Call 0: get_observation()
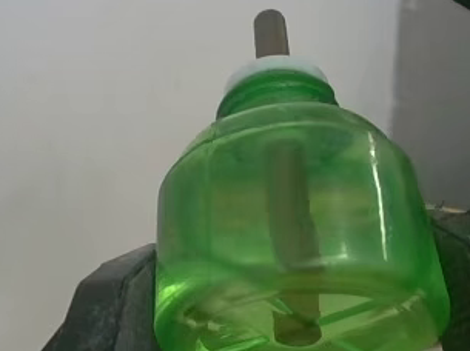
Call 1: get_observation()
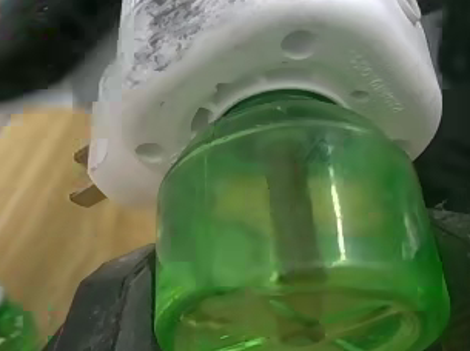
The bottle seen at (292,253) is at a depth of seven centimetres.
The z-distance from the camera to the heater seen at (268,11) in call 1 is nine centimetres.
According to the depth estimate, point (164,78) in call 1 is ten centimetres from the camera.
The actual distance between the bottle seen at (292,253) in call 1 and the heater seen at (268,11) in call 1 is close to four centimetres.
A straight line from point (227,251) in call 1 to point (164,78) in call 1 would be three centimetres long.
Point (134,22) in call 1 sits ten centimetres from the camera.
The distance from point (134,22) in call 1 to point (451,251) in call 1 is six centimetres.
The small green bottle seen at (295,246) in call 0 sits eight centimetres from the camera.
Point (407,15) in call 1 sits ten centimetres from the camera.
